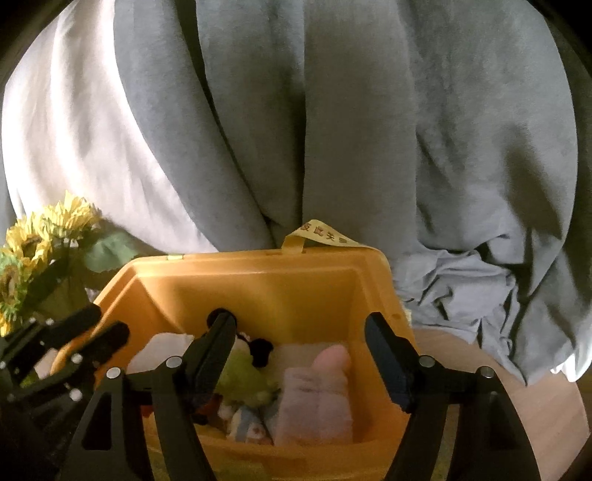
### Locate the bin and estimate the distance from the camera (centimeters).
(259, 274), 22.2 cm

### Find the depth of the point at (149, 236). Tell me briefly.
Estimated at 29.2 cm.

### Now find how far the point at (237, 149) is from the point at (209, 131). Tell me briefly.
About 3.4 cm apart.

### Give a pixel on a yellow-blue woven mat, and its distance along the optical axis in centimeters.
No yellow-blue woven mat in view, so I can't say.

